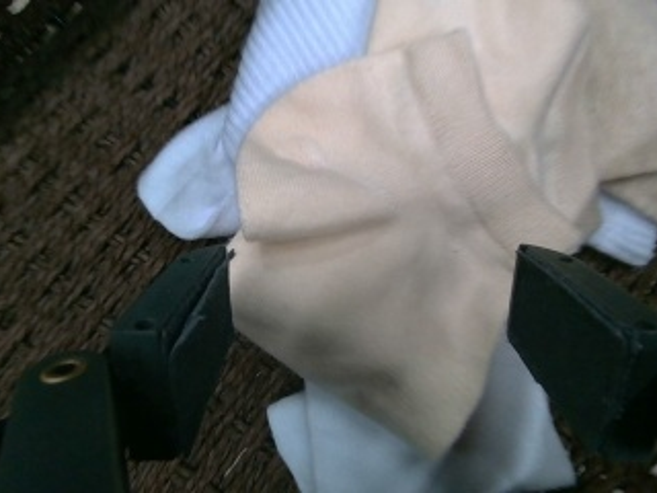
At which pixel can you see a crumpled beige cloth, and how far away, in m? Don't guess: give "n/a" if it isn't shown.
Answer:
[426, 206], 0.128 m
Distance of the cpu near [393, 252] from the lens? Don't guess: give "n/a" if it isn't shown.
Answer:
n/a
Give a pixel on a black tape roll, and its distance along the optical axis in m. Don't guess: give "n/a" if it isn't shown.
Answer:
n/a
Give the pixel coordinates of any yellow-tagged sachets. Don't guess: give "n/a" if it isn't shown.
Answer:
n/a
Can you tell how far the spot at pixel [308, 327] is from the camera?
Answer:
0.121 m
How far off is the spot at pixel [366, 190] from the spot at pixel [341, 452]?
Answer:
0.085 m
